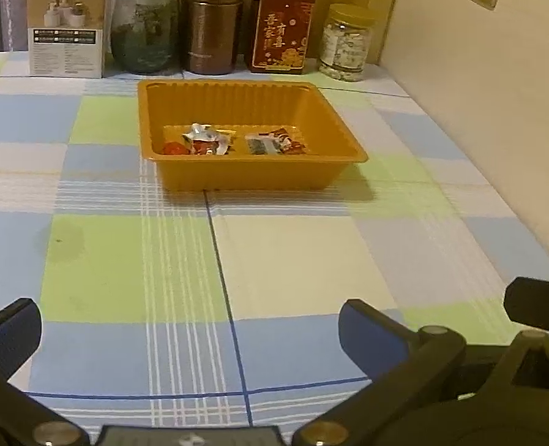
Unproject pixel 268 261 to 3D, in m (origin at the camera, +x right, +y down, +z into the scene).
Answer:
(-0.005, 0.040, 0.479)

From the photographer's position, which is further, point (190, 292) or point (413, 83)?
point (413, 83)

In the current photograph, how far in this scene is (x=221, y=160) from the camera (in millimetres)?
491

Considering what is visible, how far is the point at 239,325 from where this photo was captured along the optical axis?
408 millimetres

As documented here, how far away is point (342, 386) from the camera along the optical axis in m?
0.38

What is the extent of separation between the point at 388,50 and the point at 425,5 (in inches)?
6.61

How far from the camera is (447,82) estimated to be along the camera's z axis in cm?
78.4

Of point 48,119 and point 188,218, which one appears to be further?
point 48,119

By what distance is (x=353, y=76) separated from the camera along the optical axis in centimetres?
88.5

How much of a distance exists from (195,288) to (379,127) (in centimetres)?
47.2

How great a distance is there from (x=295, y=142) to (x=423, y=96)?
37.8cm

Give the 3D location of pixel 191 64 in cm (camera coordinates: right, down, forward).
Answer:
(-14.6, -29.0, 79.3)

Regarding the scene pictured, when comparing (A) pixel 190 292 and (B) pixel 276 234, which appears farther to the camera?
(B) pixel 276 234

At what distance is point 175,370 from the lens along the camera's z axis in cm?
35.9

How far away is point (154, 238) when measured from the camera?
47.3 cm

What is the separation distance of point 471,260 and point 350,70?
488 millimetres

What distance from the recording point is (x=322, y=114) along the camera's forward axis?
0.64m

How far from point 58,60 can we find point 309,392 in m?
0.65

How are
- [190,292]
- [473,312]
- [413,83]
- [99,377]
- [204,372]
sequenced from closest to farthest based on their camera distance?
[99,377] < [204,372] < [190,292] < [473,312] < [413,83]

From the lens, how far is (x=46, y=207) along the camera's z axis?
1.531 feet

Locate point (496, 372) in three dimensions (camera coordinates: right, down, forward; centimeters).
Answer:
(4.3, 2.9, 7.7)

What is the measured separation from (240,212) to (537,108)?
0.47 m

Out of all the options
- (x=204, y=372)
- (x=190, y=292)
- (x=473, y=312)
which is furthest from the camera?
(x=473, y=312)
